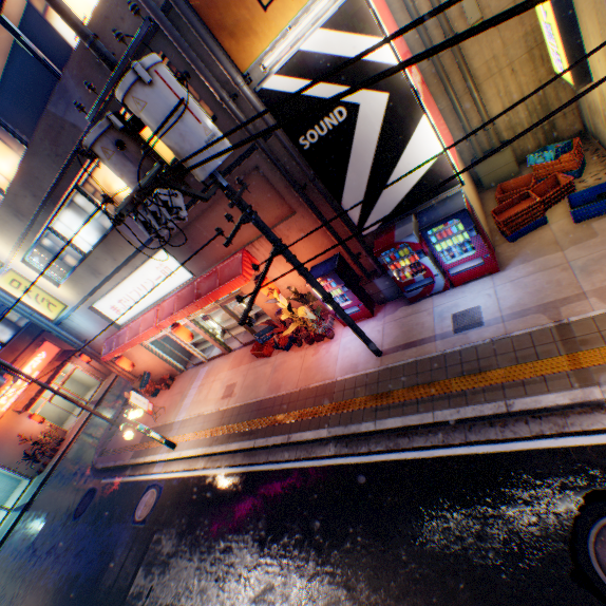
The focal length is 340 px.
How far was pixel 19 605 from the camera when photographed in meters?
13.1

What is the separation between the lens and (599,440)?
17.1ft

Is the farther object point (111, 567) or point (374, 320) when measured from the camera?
point (111, 567)

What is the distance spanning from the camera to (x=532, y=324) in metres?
6.92

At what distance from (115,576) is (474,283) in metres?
13.9

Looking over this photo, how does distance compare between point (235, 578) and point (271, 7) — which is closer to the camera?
point (271, 7)

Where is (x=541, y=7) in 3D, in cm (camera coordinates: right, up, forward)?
(522, 648, 750)

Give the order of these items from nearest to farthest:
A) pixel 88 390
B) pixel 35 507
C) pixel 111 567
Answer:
pixel 111 567, pixel 35 507, pixel 88 390

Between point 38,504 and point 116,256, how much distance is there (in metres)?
17.2

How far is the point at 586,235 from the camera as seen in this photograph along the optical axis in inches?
295

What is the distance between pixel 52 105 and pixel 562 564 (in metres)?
13.9

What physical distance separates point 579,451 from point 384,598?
3.96 m

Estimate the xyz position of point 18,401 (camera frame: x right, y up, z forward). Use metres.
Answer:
(-19.48, -6.76, 22.99)

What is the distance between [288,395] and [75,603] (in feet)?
32.3

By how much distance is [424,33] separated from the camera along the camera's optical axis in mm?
8695

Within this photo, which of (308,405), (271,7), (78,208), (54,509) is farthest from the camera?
(54,509)

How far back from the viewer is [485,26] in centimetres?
160

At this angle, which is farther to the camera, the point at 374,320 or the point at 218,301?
the point at 218,301

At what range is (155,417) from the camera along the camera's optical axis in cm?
1606

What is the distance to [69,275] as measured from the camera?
14.0m

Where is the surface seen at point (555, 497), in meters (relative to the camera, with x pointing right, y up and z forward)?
(3.81, -2.94, 5.08)

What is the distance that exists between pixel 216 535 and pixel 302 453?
3.18 m

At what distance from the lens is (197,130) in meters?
5.09
